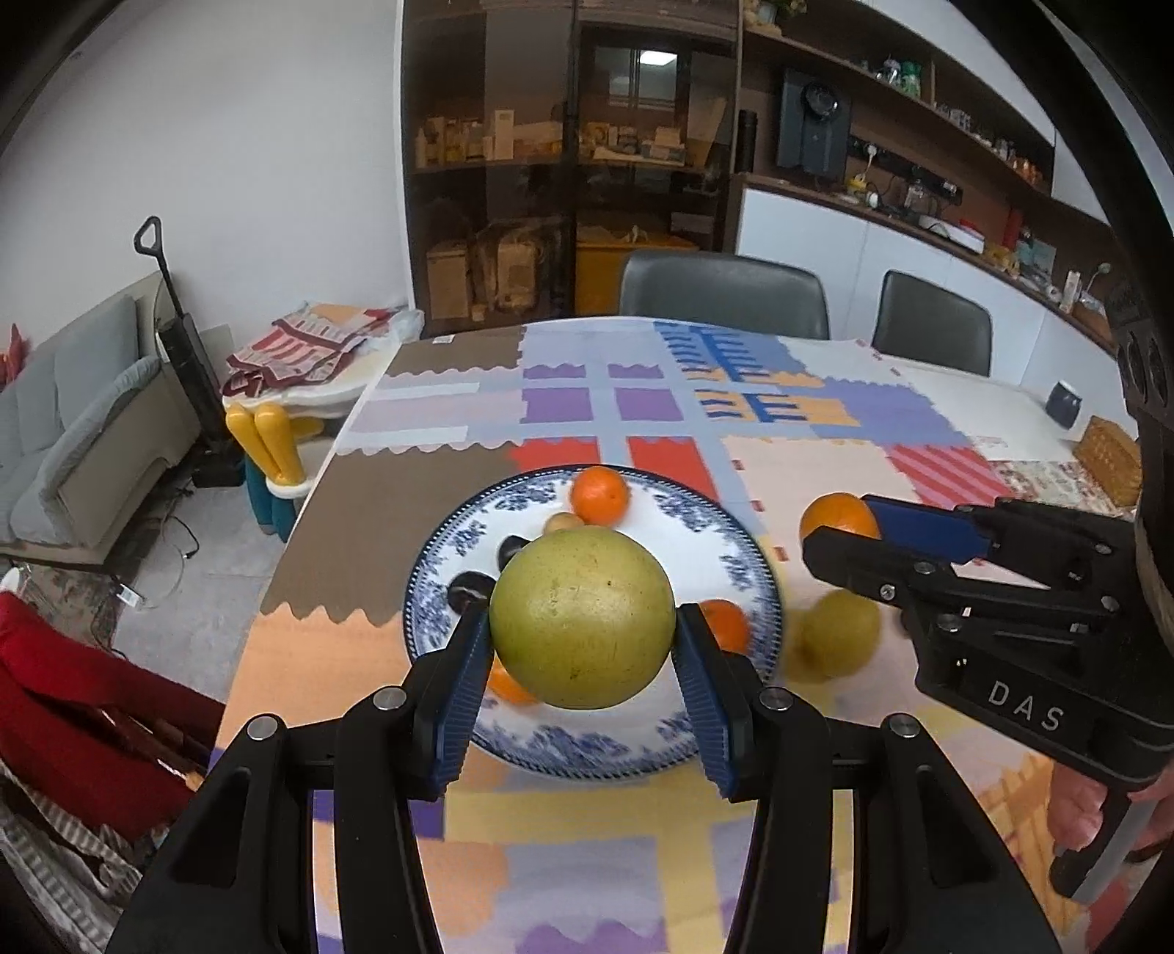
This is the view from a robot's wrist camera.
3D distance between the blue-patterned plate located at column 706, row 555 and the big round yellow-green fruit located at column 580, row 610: 21 cm
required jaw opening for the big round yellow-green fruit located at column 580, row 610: 4 cm
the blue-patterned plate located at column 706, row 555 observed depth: 28 cm
